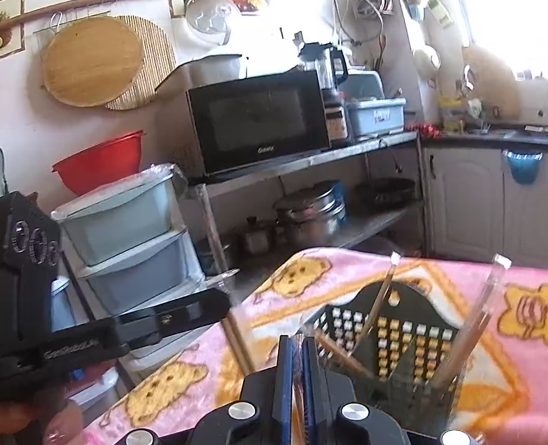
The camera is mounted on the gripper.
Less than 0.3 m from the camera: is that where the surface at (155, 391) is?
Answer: No
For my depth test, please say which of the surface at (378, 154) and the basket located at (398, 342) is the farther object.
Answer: The surface at (378, 154)
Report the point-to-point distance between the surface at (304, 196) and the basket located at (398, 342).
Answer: 0.938 m
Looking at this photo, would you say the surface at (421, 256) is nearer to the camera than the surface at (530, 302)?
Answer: No
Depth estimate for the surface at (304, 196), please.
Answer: 1.229 m
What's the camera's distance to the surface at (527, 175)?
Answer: 1.071 m
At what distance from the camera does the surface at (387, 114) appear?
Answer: 1.428 m
